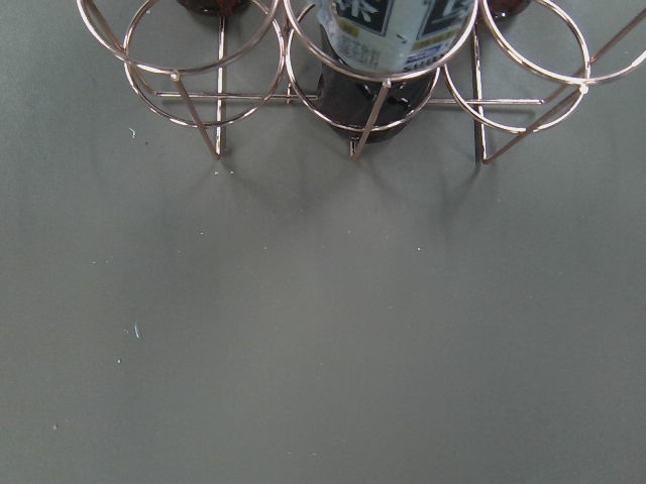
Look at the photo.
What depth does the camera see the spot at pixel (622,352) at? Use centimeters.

30.7

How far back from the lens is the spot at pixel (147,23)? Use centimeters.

31.9

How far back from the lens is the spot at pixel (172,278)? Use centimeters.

29.8

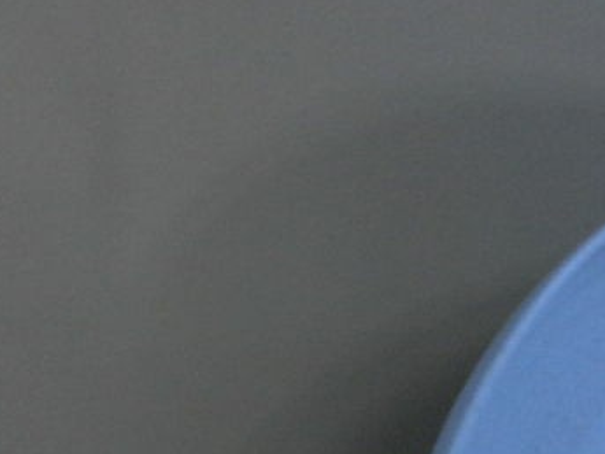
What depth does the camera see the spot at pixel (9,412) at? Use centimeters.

20.2

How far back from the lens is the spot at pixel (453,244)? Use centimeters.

22.2

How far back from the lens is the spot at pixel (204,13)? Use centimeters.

21.5

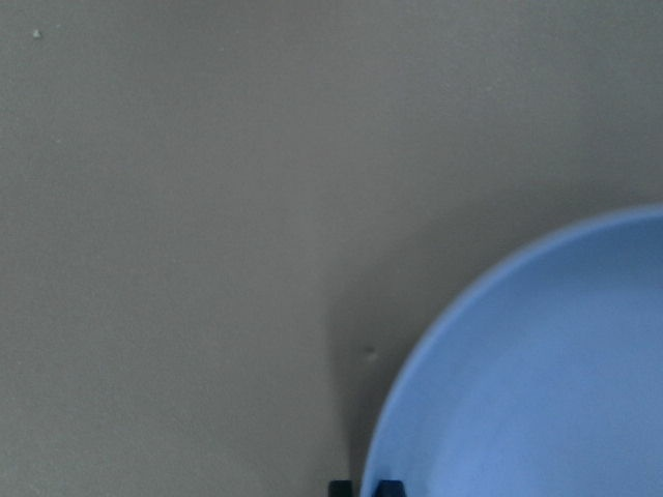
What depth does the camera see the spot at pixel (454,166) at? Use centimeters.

17.0

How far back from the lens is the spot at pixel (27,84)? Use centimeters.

15.7

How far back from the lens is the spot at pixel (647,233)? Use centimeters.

15.5

